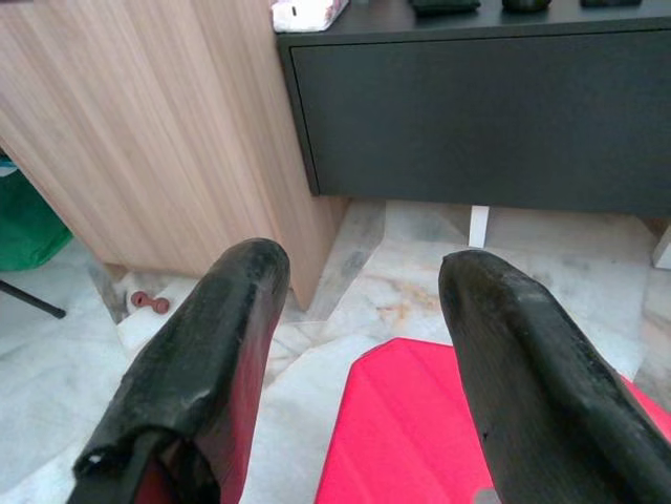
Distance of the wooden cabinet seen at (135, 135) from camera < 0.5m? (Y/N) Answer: N
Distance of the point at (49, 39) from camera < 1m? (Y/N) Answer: Y
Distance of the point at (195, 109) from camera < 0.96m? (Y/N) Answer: Y
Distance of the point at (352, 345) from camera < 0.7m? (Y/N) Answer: N
